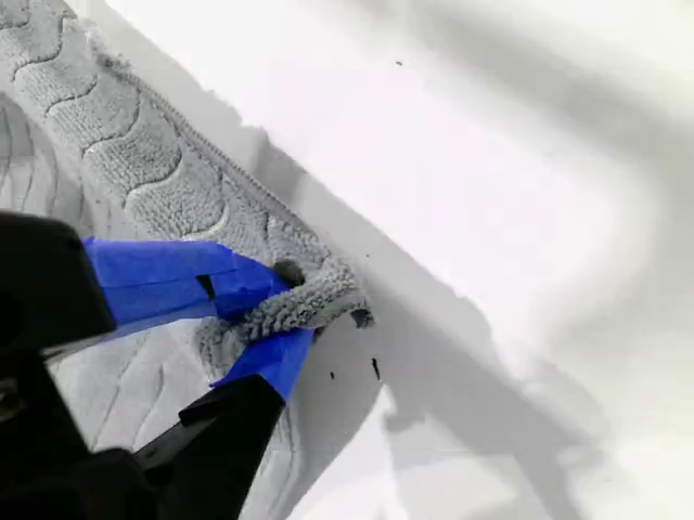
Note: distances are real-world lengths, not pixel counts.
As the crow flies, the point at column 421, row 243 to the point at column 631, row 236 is 0.057 m.
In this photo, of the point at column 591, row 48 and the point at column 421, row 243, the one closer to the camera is the point at column 591, row 48.
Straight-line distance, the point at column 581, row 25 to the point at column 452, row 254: 0.070 m.
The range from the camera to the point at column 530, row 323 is 0.143 m.
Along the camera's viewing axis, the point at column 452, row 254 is 0.151 m out.
